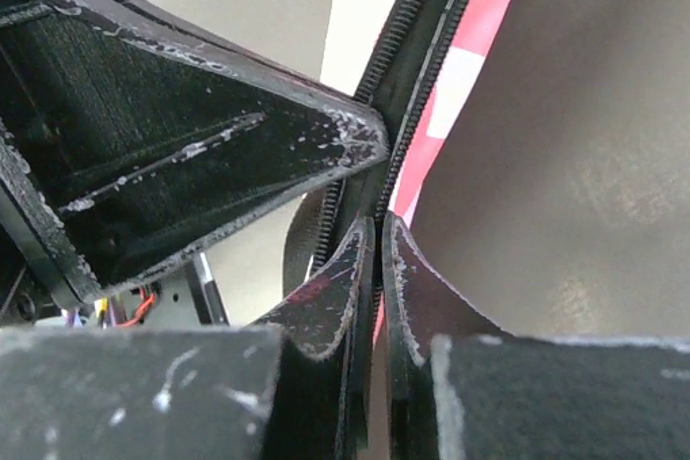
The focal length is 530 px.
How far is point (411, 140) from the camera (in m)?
0.145
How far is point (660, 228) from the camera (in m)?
0.221
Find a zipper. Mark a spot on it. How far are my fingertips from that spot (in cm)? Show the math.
Where the fingertips would meet: pixel (381, 228), depth ~ 14.9 cm
Zipper: pixel (416, 35), depth ~ 13.9 cm
Ahead = object depth - fingertip depth = 13.9 - 14.9 = -1.0 cm
Right of the fingertips ~ 1.0 cm
Down from the fingertips ~ -5.2 cm
Distance = sqrt(ahead**2 + right**2 + down**2) = sqrt((-1.0)**2 + 1.0**2 + (-5.2)**2) = 5.4 cm
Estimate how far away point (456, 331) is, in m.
0.075
